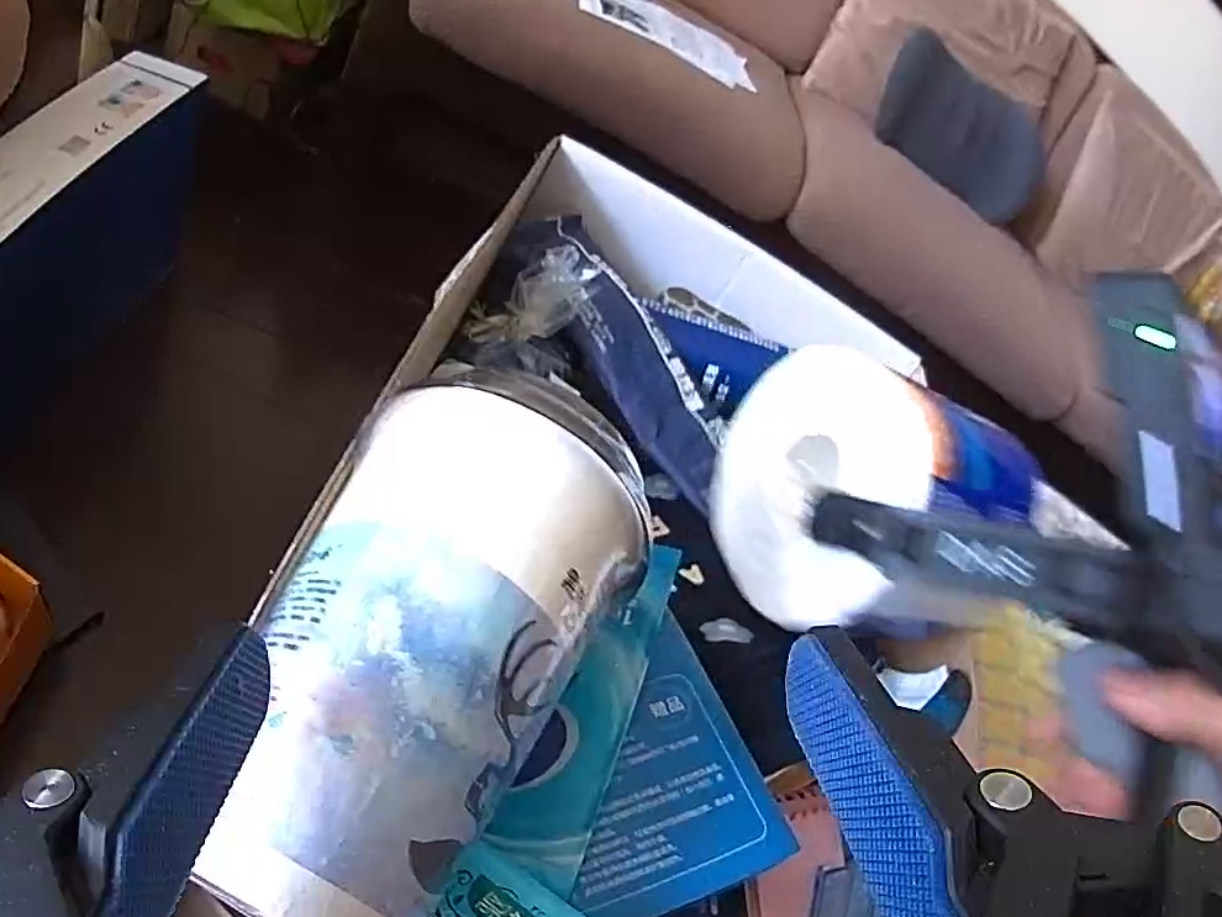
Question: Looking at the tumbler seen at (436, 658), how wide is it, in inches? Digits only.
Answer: 2.4

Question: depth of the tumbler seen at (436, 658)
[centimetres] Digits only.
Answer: 13.5

